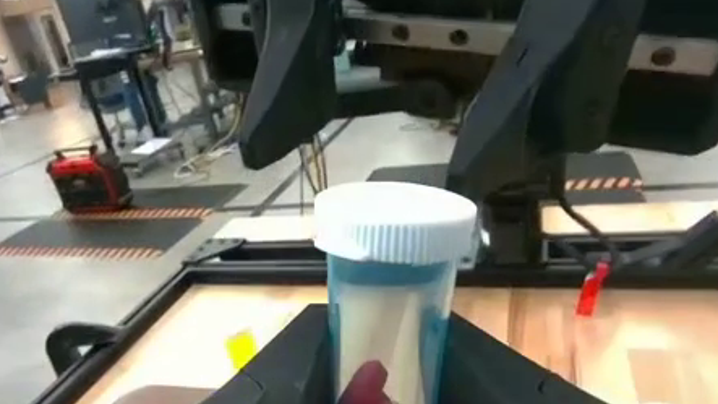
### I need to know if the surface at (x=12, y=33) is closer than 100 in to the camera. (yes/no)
No

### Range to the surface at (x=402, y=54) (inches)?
It's 7.5 in away.

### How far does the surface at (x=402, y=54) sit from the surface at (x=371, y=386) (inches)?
5.3 in

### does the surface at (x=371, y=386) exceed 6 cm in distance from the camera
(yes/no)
Yes

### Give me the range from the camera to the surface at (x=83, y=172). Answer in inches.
Roughly 131.4 in from the viewpoint.

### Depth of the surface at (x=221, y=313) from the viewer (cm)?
Estimated at 53.9 cm.

